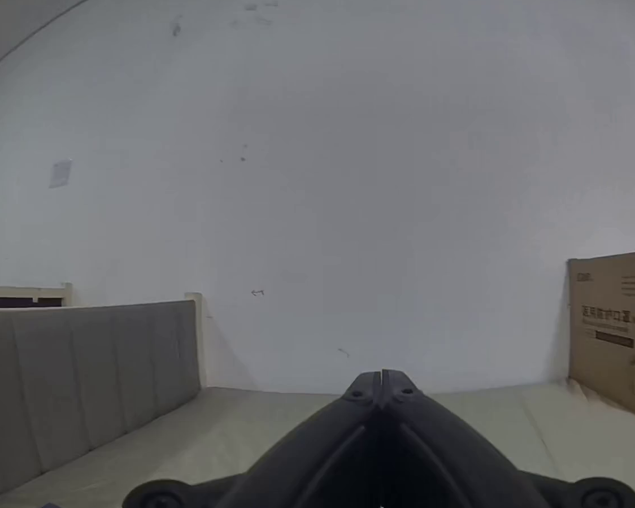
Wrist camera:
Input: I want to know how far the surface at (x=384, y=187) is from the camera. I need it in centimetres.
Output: 120.1
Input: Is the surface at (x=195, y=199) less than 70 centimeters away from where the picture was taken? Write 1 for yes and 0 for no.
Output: 0
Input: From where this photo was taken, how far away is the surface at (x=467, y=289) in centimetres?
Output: 111.0
